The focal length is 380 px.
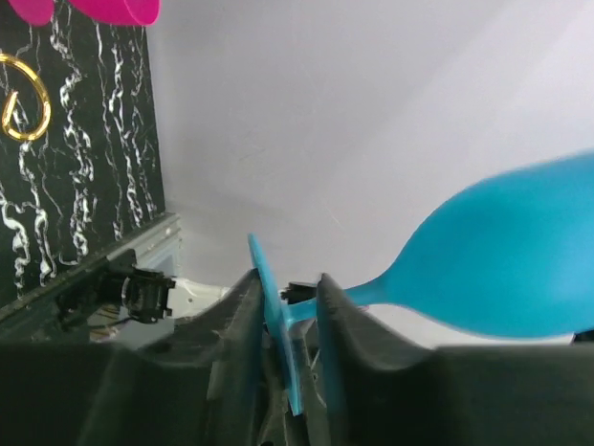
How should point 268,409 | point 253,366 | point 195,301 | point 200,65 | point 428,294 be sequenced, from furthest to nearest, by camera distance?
point 200,65 > point 195,301 > point 268,409 > point 428,294 > point 253,366

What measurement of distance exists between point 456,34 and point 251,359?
2.426ft

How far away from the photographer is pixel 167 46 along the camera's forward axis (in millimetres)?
779

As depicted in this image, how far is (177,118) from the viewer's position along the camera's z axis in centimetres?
82.6

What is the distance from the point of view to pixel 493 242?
14.7 centimetres

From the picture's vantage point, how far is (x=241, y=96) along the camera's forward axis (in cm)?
78.4

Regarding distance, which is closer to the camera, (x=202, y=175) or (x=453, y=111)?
(x=453, y=111)

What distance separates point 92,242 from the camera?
63.9cm

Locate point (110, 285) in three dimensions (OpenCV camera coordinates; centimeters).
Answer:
(-32.8, 11.0, 64.9)

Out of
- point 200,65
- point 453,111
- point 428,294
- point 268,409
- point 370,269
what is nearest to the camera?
point 428,294

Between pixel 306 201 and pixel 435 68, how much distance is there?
0.364 m

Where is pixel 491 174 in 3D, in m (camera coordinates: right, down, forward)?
(0.383, -0.095, 0.738)

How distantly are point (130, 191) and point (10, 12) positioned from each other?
341 millimetres

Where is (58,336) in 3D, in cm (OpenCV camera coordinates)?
(-37.2, 17.7, 57.4)

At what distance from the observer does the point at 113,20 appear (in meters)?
0.456

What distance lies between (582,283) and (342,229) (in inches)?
27.55

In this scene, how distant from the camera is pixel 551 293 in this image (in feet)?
0.469

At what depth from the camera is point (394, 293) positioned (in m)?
0.163

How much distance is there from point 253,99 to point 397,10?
31.8 centimetres

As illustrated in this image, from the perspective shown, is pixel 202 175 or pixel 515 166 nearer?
pixel 515 166

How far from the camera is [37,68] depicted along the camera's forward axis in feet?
1.660

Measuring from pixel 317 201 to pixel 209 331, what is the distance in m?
0.755

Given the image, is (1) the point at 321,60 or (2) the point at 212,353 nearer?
(2) the point at 212,353
